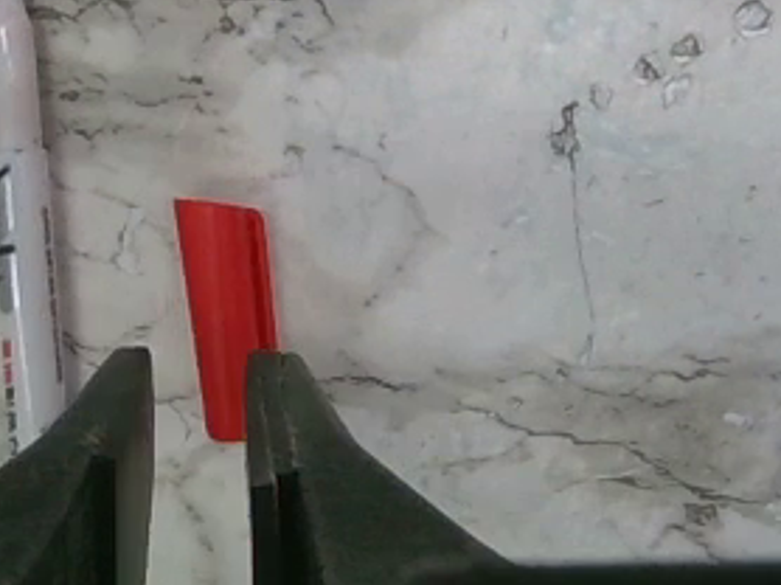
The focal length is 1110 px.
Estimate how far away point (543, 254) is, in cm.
19.0
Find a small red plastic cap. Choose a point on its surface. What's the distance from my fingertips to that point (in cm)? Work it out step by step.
Where the fingertips would meet: at (201, 372), depth ≈ 14.9 cm
Small red plastic cap: at (226, 257), depth ≈ 18.5 cm
Ahead = object depth - fingertip depth = 18.5 - 14.9 = 3.6 cm
Right of the fingertips ≈ 0.2 cm
Down from the fingertips ≈ -1.5 cm
Distance = √(ahead² + right² + down²) = √(3.6² + 0.2² + (-1.5)²) = 3.9 cm
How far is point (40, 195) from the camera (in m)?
0.19
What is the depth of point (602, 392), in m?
0.19
